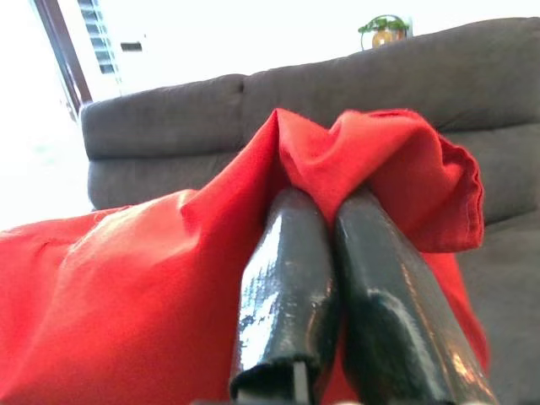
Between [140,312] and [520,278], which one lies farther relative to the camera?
[520,278]

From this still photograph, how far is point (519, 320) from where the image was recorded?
1.454ft

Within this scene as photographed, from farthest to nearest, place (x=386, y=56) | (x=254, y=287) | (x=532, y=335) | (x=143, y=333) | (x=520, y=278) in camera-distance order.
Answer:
(x=386, y=56) > (x=520, y=278) > (x=532, y=335) > (x=143, y=333) > (x=254, y=287)

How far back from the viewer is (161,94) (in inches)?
38.32

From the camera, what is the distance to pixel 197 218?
8.9 centimetres

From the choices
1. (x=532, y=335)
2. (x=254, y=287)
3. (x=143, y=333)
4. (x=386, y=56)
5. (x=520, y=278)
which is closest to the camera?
(x=254, y=287)

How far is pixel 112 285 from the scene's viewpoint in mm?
93

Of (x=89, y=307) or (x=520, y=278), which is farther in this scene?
(x=520, y=278)

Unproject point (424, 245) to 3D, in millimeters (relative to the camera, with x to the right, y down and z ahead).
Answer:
(45, 14, 98)

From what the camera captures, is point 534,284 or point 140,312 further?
point 534,284

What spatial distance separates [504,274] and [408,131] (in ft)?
1.887

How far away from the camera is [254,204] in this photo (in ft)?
0.287

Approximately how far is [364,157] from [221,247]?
0.041 metres

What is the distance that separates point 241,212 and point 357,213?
31 millimetres

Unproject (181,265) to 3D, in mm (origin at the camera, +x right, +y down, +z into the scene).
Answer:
(-22, 17, 85)

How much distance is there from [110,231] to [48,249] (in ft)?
0.168

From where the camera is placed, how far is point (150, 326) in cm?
8.3

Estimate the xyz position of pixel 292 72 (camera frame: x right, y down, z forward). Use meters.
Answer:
(0.055, -0.306, 0.832)

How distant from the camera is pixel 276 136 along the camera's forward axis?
0.089 meters

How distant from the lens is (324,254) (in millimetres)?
61

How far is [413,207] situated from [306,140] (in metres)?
0.036

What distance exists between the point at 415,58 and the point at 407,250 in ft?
2.573

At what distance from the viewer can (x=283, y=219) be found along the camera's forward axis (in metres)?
0.067
